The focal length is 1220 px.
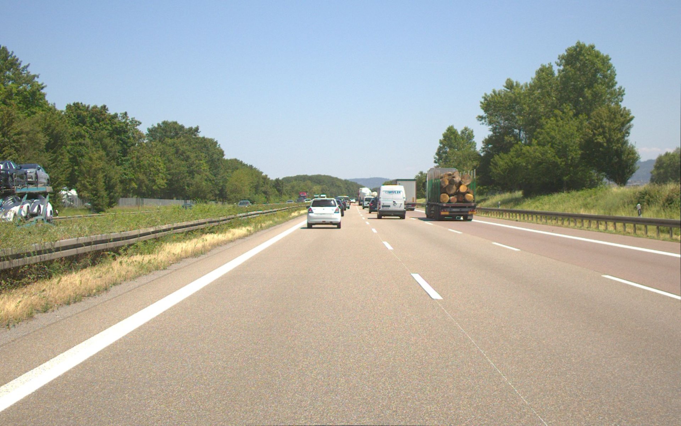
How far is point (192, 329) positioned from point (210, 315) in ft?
6.00

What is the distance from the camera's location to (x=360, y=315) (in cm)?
1563

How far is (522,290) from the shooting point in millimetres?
20006

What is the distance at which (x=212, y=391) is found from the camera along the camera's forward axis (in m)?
9.56

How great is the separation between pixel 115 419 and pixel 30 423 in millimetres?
569

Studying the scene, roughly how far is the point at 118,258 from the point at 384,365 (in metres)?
15.2

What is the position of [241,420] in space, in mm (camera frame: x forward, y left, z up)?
(8377, 667, -1450)

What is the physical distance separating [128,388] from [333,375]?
5.76ft

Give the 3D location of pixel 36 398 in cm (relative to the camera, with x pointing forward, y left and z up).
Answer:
(916, 228, -142)

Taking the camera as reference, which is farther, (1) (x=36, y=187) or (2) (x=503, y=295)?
(1) (x=36, y=187)

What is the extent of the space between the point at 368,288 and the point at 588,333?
6.65 m

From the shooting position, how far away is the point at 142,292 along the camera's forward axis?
63.2 ft

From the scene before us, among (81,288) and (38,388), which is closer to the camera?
(38,388)

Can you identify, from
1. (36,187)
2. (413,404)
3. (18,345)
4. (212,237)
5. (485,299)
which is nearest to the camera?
(413,404)

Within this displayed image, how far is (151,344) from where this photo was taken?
41.0 ft

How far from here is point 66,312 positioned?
1637cm

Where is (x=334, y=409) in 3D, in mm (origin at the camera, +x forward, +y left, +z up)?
(8690, 26, -1428)

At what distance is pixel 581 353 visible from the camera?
1193 cm

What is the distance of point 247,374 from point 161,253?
18.4 metres

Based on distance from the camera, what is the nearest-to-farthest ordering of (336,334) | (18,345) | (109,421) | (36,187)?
(109,421), (18,345), (336,334), (36,187)

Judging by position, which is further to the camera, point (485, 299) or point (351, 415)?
point (485, 299)

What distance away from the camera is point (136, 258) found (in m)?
26.2

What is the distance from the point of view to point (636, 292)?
783 inches
